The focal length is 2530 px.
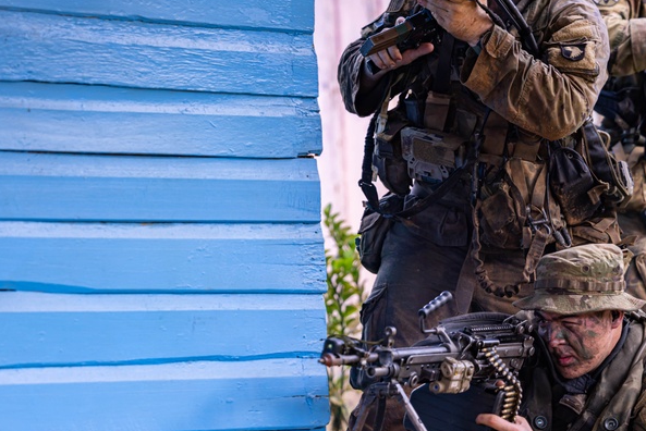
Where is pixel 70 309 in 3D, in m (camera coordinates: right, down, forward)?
(-0.65, 0.24, 6.45)

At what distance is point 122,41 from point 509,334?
1.86m

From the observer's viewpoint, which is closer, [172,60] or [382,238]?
[172,60]

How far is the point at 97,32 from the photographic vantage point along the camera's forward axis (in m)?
6.67

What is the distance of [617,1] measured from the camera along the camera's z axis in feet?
33.8

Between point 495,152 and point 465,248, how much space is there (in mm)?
467

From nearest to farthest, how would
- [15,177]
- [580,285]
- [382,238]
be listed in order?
1. [15,177]
2. [580,285]
3. [382,238]

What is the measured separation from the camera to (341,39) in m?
15.1

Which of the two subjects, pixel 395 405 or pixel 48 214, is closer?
pixel 48 214

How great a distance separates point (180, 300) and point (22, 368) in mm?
603

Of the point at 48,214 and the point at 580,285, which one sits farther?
the point at 580,285

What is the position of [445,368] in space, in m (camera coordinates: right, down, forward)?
(0.35, 0.44, 7.19)

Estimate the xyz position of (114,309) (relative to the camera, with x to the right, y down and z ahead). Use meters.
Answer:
(-0.54, 0.25, 6.58)

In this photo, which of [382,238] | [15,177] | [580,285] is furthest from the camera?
[382,238]

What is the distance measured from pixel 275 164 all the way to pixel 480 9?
983mm

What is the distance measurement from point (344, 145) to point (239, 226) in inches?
323

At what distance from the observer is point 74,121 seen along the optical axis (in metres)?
6.59

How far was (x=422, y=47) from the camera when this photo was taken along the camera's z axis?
8.29 meters

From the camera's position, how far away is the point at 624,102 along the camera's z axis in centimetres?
1060

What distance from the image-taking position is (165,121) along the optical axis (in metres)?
6.81

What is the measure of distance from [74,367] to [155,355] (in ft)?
0.93

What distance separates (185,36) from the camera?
691cm

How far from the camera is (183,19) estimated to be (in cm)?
691
